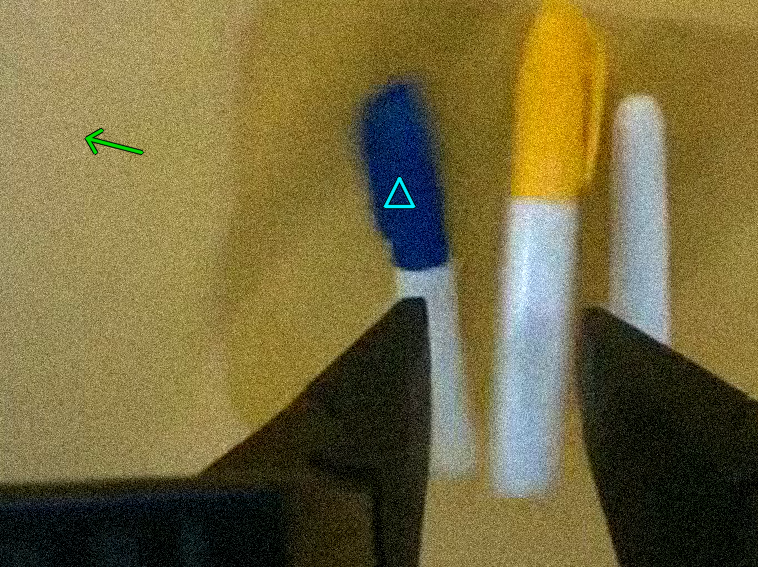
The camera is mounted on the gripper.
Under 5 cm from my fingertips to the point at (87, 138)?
Nope.
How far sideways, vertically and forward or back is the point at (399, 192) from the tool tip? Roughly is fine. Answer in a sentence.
To land the fingertips on the point at (399, 192), translate the gripper 2 cm left, 1 cm up and 3 cm forward.
